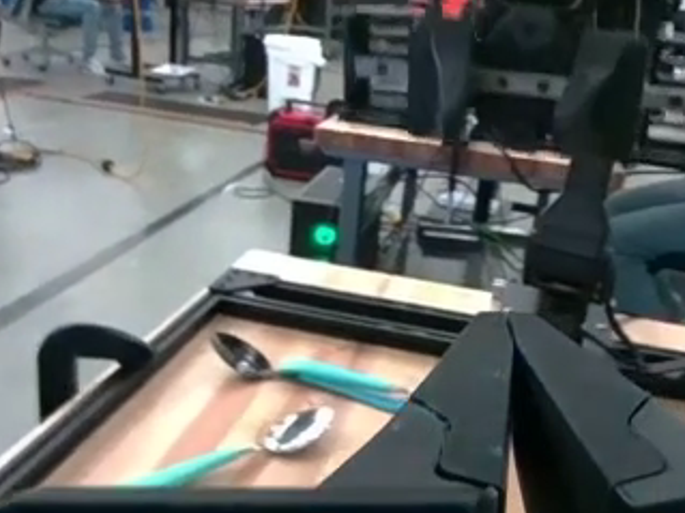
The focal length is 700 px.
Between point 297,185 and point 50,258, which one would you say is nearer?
point 50,258

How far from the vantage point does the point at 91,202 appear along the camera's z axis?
3605 mm

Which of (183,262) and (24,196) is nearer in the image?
(183,262)

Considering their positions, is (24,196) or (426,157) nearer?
(426,157)

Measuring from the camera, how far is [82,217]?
134.71 inches

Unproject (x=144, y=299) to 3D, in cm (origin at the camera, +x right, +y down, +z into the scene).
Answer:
(-71.0, 15.4, 270.2)

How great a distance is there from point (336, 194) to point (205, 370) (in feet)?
5.776

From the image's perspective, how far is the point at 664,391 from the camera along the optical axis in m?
0.670

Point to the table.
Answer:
(486,159)

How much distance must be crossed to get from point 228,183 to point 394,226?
158.3cm

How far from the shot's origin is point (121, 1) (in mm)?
5269

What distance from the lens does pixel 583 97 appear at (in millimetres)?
306

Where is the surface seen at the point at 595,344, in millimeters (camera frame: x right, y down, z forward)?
(269, 94, 711)

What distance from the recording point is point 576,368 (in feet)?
0.266

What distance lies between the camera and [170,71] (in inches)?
213.47

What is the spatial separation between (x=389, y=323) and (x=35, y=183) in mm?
3484

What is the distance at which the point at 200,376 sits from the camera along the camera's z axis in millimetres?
669

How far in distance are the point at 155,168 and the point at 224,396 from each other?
372.4cm
